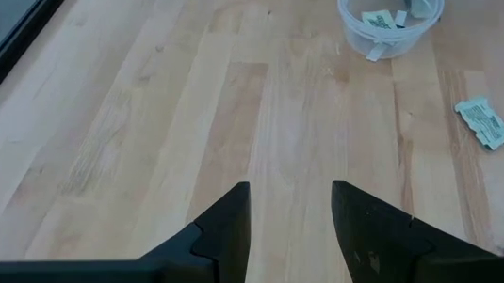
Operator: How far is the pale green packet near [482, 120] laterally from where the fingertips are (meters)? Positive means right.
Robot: 0.202
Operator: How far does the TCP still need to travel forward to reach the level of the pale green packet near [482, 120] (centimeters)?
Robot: 18.2
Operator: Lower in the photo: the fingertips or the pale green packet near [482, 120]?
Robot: the fingertips
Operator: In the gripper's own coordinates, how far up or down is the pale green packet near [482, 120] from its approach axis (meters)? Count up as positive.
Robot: -0.028
